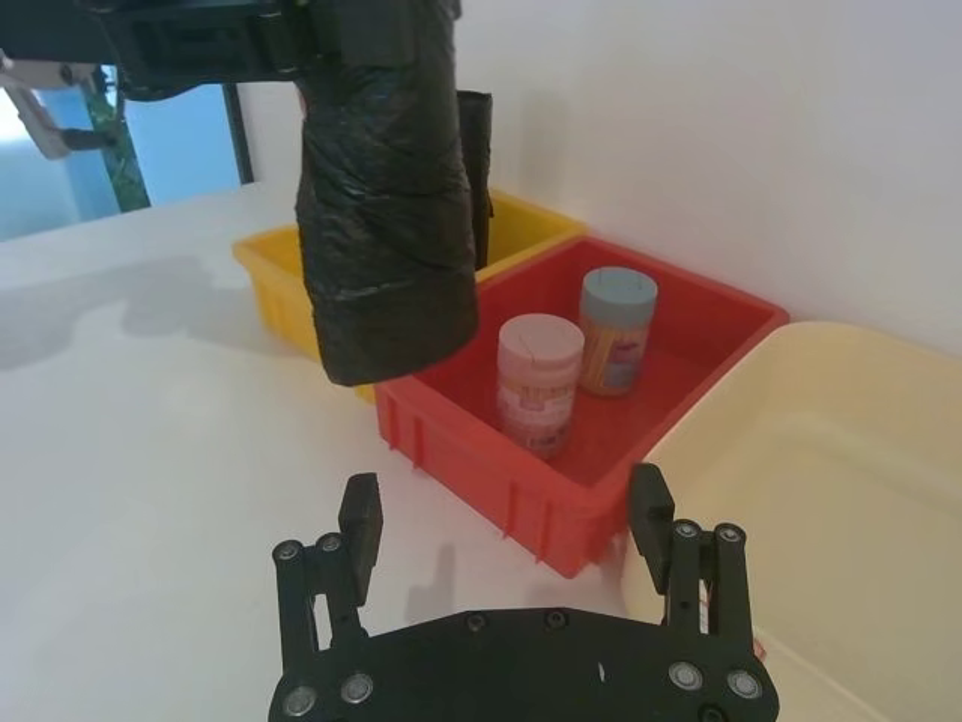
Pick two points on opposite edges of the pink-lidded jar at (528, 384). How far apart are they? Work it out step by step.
Physical span: about 4.3 cm
Edges: (499, 383), (574, 388)
Apparent span = sqrt((574 - 499)^2 + (388 - 383)^2) = 75 px
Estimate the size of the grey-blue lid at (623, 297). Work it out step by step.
Physical span: about 4.7 cm
Edges: (582, 291), (654, 303)
Apparent span = sqrt((654 - 582)^2 + (303 - 291)^2) = 73 px
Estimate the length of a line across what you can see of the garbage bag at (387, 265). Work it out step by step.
Physical span: about 9.5 cm
Edges: (373, 66), (395, 377)
Apparent span = sqrt((395 - 373)^2 + (377 - 66)^2) = 312 px
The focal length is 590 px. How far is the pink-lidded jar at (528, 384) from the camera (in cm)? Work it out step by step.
Distance from the camera = focal length * physical span / apparent span = 590 * 4.3 / 75 = 33.8 cm
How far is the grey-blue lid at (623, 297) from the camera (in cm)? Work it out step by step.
Distance from the camera = focal length * physical span / apparent span = 590 * 4.7 / 73 = 38.0 cm
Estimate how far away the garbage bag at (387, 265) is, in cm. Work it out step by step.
Distance from the camera = focal length * physical span / apparent span = 590 * 9.5 / 312 = 18.0 cm
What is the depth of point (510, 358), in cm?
32.9
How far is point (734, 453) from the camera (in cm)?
37.0
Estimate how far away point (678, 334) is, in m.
0.45
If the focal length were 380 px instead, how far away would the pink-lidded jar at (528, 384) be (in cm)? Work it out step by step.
Distance from the camera = focal length * physical span / apparent span = 380 * 4.3 / 75 = 21.8 cm
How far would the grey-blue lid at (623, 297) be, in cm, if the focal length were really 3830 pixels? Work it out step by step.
Distance from the camera = focal length * physical span / apparent span = 3830 * 4.7 / 73 = 246.6 cm
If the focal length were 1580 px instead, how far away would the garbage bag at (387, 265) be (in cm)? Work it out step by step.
Distance from the camera = focal length * physical span / apparent span = 1580 * 9.5 / 312 = 48.1 cm
